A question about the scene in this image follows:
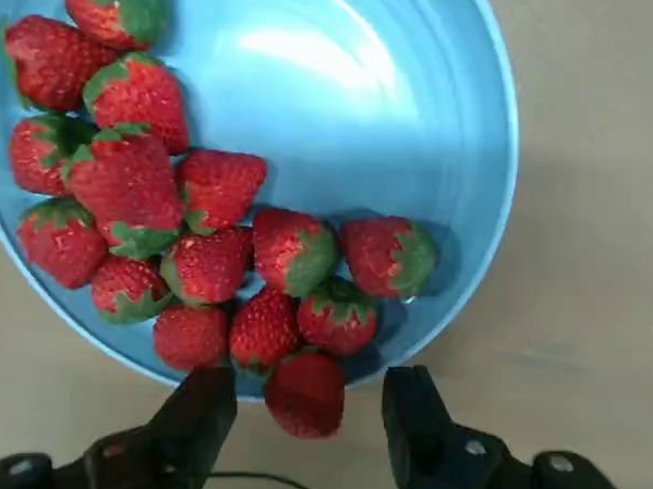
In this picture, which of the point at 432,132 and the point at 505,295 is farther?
the point at 505,295

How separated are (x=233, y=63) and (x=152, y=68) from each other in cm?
3.0

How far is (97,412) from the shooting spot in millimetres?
229

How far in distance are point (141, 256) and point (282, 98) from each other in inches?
3.21

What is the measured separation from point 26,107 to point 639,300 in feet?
0.815

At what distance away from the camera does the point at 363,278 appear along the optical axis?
0.153m

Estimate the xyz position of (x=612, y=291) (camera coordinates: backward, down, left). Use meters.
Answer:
(-0.175, 0.020, -0.122)

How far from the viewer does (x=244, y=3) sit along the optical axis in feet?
0.496

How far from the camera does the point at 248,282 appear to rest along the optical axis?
183 millimetres

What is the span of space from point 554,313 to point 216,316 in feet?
0.473

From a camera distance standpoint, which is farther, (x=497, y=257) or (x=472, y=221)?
(x=497, y=257)

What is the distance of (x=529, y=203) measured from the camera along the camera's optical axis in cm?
16.7

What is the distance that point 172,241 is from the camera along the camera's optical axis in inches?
6.50

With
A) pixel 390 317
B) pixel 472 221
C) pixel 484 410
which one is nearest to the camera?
pixel 472 221

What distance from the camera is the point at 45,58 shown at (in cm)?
13.9

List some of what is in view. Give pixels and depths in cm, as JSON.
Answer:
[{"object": "blue plate", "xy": [401, 113], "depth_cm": 15.7}]

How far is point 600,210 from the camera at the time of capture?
0.539ft

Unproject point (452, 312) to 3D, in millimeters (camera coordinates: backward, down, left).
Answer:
(-156, 25, -47)
